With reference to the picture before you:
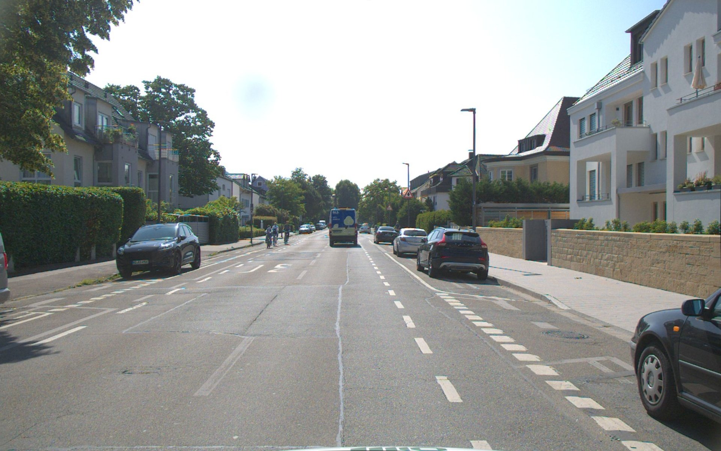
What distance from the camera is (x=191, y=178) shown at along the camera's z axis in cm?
5848

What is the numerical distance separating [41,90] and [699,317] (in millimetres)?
15846

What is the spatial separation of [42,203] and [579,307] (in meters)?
17.5

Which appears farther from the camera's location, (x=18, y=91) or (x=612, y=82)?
(x=612, y=82)

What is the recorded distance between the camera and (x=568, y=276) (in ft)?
58.6

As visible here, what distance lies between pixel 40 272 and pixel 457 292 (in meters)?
14.0

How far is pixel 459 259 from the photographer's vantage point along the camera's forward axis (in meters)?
17.9

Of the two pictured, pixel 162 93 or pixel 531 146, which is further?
pixel 162 93

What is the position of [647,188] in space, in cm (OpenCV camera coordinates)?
(1119, -126, 2417)

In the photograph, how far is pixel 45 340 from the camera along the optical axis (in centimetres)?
854

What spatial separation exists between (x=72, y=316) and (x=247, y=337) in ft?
13.9

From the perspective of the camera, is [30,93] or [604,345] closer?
[604,345]

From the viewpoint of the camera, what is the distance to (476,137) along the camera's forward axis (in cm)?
2395

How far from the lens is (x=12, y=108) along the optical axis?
13.0 metres

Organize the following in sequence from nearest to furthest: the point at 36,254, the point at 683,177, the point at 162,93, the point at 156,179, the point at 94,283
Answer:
the point at 94,283, the point at 36,254, the point at 683,177, the point at 156,179, the point at 162,93

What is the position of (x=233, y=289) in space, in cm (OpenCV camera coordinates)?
(-319, 155, 1449)

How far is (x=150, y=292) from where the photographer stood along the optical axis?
572 inches

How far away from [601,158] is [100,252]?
2388 centimetres

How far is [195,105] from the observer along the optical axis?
58.3 meters

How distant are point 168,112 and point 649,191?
145 feet

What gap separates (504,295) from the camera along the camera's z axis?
1405 centimetres

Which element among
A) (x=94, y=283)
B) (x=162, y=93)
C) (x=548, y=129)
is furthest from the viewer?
(x=162, y=93)

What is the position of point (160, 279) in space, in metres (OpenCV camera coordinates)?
(-6.32, 1.68, 18.59)
